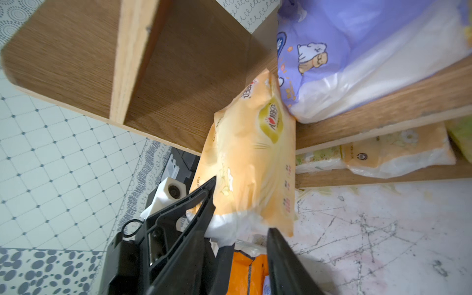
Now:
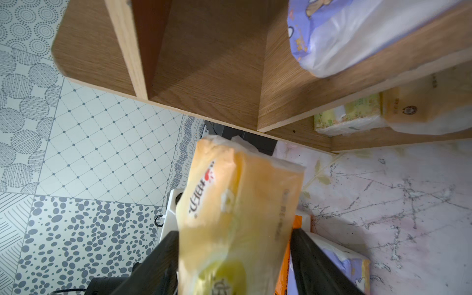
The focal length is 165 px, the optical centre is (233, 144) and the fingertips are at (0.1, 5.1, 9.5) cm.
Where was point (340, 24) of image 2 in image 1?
[332, 84]
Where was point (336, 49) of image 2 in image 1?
[328, 103]
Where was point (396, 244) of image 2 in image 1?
[359, 279]
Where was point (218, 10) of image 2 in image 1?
[204, 50]
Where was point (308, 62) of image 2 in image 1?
[298, 109]
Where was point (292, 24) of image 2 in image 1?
[283, 76]
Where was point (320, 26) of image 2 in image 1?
[310, 82]
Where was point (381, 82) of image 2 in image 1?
[355, 134]
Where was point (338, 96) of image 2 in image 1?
[319, 142]
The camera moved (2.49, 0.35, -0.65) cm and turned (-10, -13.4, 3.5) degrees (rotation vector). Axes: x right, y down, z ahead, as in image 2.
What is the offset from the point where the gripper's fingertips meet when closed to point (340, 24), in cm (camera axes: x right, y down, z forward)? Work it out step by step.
Match in image 1: (332, 84)
Lens distortion: small
Corrected for the turn = (332, 84) rotated by (10, 13.4, -3.5) degrees = (403, 22)
Disparity in x = 403 - 340 = 63 px
Pixels from centre = 403 - 233 = 170 px
Depth = (focal length * move right - pixels from centre * move ahead) / disparity = (165 * 2.49 - 170 * (-0.65)) / 63 = (410.85 - (-110.5)) / 63 = 521.35 / 63 = 8.3 cm
Right of the camera ≈ 5.4 cm
Down from the camera ≈ -5.6 cm
Offset = (right, down, depth) - fingertips = (5.4, -5.6, 8.3) - (0.1, 5.1, 9.5) = (5.3, -10.7, -1.2) cm
Is that point where the fingertips would close? no
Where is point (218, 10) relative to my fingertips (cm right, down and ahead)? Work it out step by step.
Match in image 1: (204, 50)
Lens distortion: small
Corrected for the turn = (204, 50) rotated by (10, 13.4, -3.5) degrees = (235, 11)
Disparity in x = 235 - 218 = 17 px
Pixels from centre = 235 - 233 = 2 px
Depth = (focal length * move right - pixels from centre * move ahead) / disparity = (165 * 2.49 - 2 * (-0.65)) / 17 = (410.85 - (-1.3)) / 17 = 412.15 / 17 = 24.2 cm
Right of the camera ≈ -2.2 cm
Down from the camera ≈ -18.2 cm
Offset = (right, down, depth) - fingertips = (-2.2, -18.2, 24.2) - (0.1, 5.1, 9.5) = (-2.3, -23.3, 14.7) cm
Is that point where the fingertips would close? no
